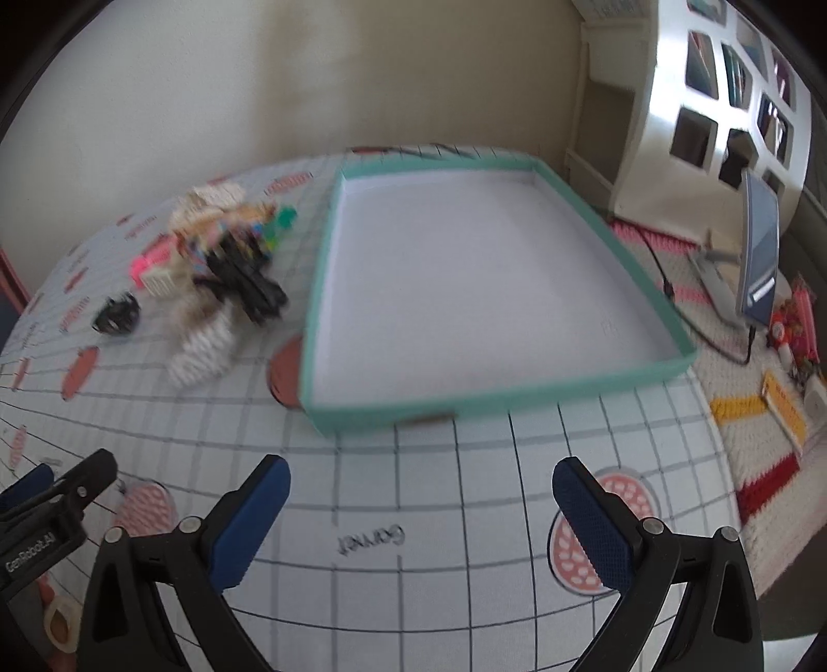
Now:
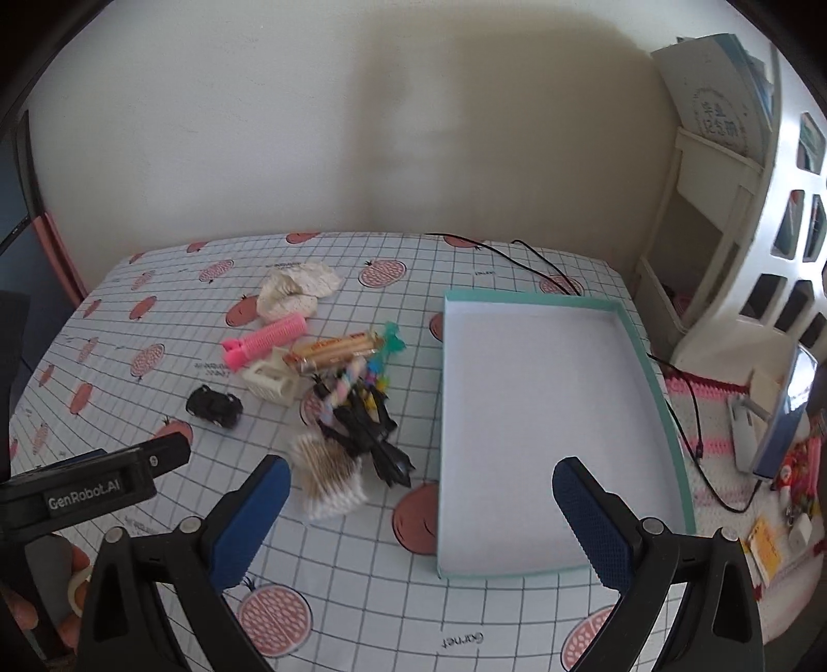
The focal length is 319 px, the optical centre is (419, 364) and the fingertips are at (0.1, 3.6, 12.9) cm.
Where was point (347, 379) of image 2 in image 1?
[221, 227]
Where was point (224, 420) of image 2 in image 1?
[122, 322]
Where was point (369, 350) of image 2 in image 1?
[258, 222]
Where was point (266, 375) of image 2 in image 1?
[160, 267]
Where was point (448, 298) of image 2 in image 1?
[345, 176]
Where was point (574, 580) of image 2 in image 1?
[539, 428]
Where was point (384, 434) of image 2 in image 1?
[254, 265]
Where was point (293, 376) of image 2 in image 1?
[185, 262]
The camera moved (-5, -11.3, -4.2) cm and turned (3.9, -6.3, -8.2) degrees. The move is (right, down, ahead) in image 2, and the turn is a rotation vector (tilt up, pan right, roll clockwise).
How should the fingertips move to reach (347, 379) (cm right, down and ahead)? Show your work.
Same point in image 1: (221, 227)
Lens distortion: too large to triangulate
Depth by eye ≈ 23.6 cm
Right of the camera = (x − centre x) × depth / focal length = (347 − 419) × 23.6 / 319 = -5.3 cm
Down from the camera = (y − centre y) × depth / focal length = (379 − 364) × 23.6 / 319 = 1.1 cm
From the fingertips = (right, down, depth) − fingertips = (-5.3, 1.1, 23.6) − (0.1, 3.6, 12.9) = (-5.4, -2.5, 10.7) cm
Would the fingertips close on that exact spot? no
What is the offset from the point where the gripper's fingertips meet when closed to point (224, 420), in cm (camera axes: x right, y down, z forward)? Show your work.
Same point in image 1: (122, 322)
Lens distortion: too large to triangulate
Depth by eye ≈ 25.1 cm
Right of the camera ≈ -18.0 cm
Down from the camera ≈ 5.2 cm
From the fingertips = (right, down, depth) − fingertips = (-18.0, 5.2, 25.1) − (0.1, 3.6, 12.9) = (-18.1, 1.6, 12.2) cm
Would the fingertips close on that exact spot? no
